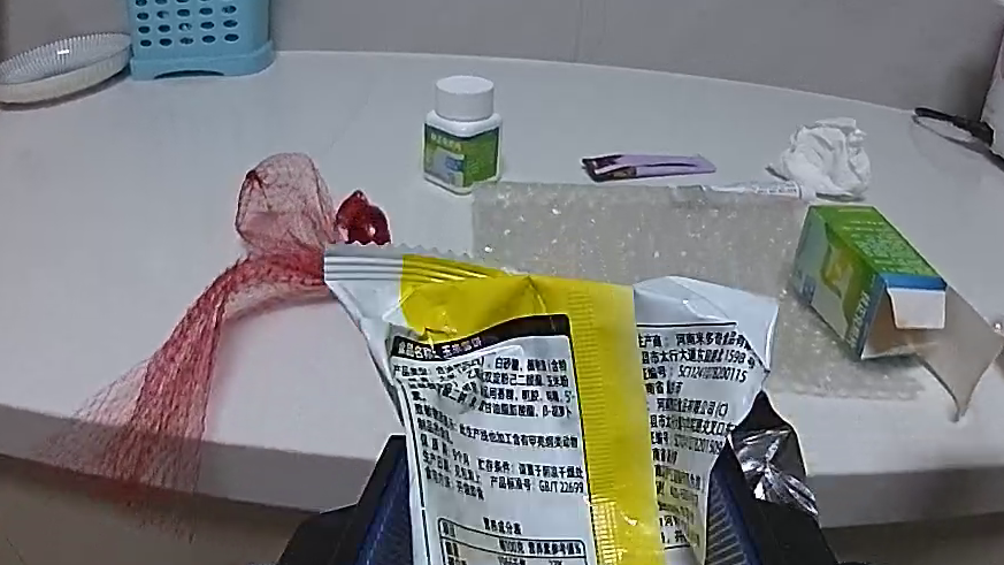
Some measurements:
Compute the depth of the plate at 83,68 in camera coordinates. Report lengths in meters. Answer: 0.566 meters.
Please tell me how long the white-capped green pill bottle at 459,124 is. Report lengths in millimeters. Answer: 75 millimeters.
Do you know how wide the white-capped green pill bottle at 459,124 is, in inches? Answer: 1.9 inches.
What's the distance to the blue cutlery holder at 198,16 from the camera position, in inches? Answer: 23.8 inches.
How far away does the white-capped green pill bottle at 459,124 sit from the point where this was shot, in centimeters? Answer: 43.1 centimeters.
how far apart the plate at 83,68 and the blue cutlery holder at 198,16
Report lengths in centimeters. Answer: 13.1 centimeters.
